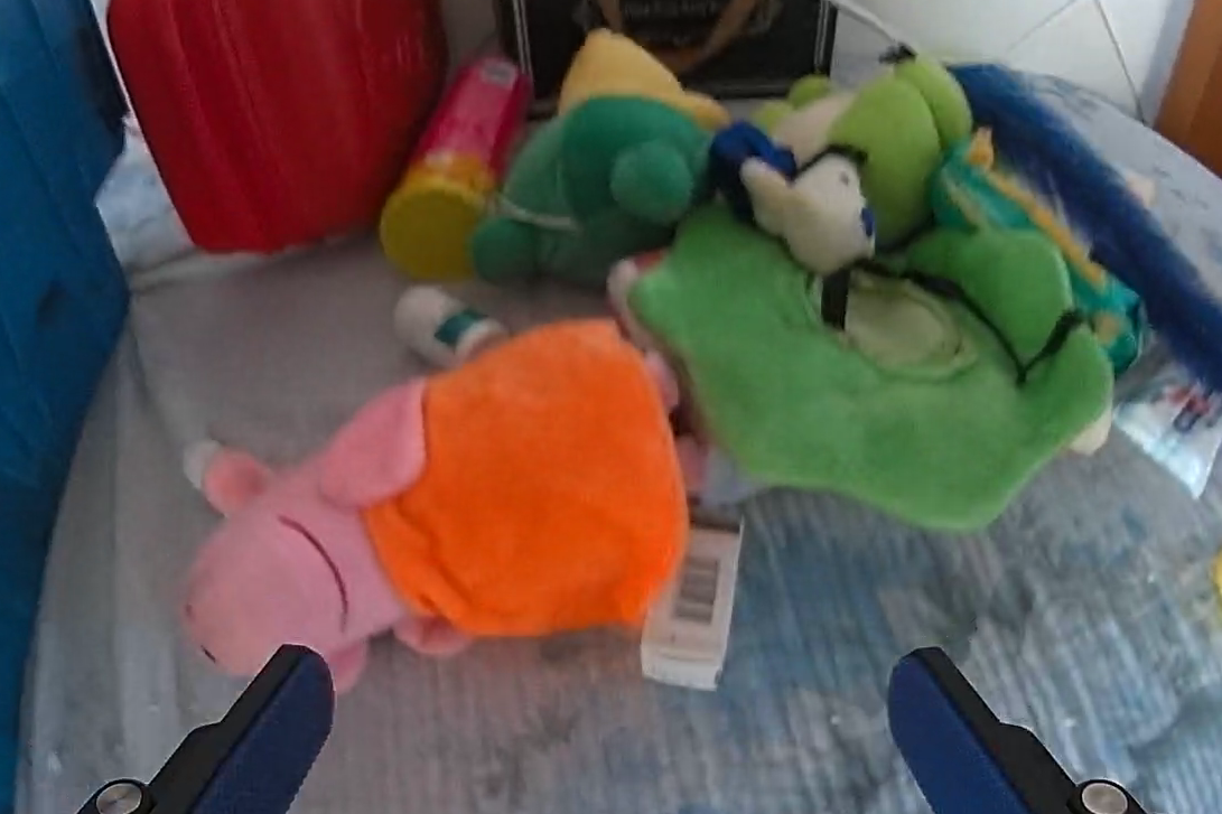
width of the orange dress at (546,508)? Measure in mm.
97
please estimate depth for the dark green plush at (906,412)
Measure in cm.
23.7
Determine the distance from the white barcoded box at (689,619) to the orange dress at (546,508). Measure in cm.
6.9
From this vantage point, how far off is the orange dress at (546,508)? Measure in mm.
205
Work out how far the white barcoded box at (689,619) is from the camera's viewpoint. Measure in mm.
234
